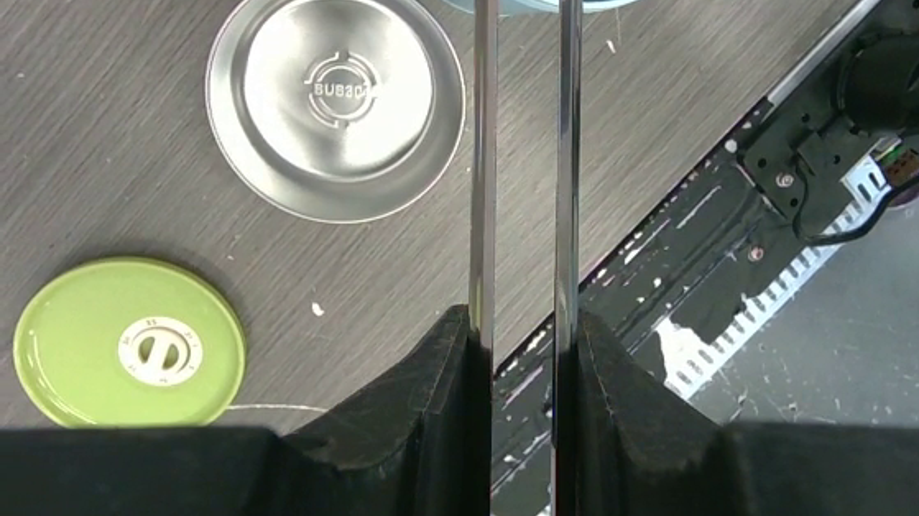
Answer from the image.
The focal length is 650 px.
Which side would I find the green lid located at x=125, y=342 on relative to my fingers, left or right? Left
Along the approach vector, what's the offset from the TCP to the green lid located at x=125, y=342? 10.2 cm
